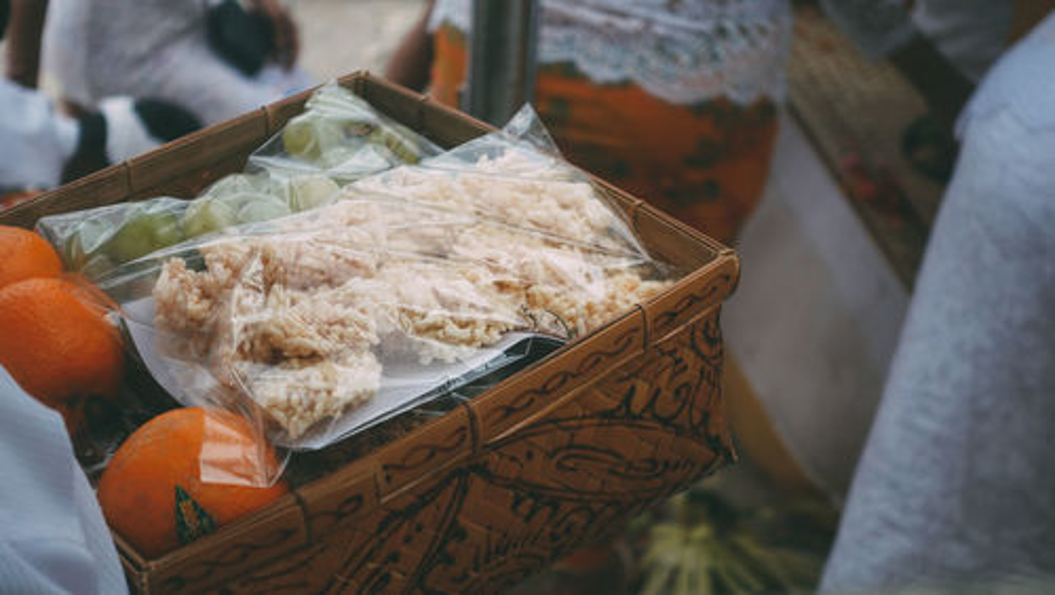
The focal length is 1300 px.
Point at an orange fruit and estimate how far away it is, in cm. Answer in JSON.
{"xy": [176, 484], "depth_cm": 51.2}
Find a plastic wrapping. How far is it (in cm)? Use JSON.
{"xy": [380, 290], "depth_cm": 57.0}
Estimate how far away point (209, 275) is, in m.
0.564
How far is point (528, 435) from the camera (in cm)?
56.3
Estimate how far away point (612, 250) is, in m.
0.631
